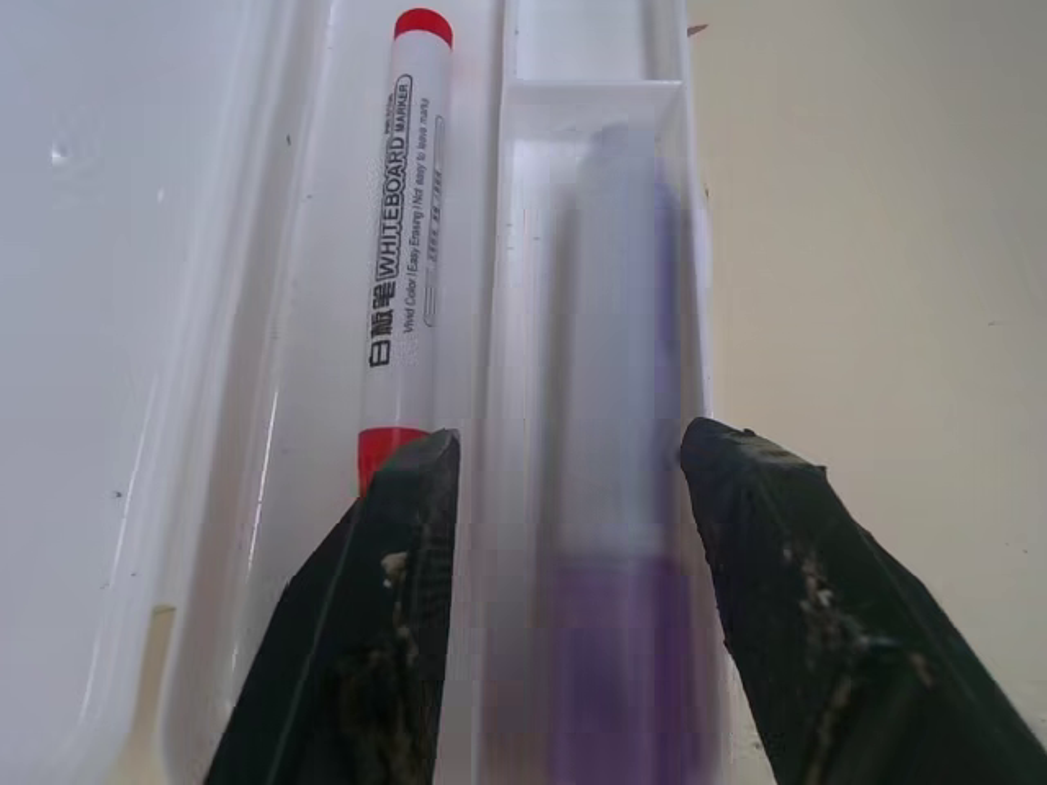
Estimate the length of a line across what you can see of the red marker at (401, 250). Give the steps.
True size ≈ 1.1 cm
Opposite edges: (376, 249), (436, 253)
Size in pixels = √((436 − 376)² + (253 − 249)²) = 60 px
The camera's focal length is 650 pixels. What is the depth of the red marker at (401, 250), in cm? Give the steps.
Depth = focal length × true size ÷ size in pixels = 650 × 1.1 ÷ 60 = 11.9 cm
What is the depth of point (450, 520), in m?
0.093
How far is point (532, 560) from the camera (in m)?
0.124
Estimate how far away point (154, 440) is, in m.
0.119
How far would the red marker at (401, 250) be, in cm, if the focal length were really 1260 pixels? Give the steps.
Depth = focal length × true size ÷ size in pixels = 1260 × 1.1 ÷ 60 = 23.1 cm
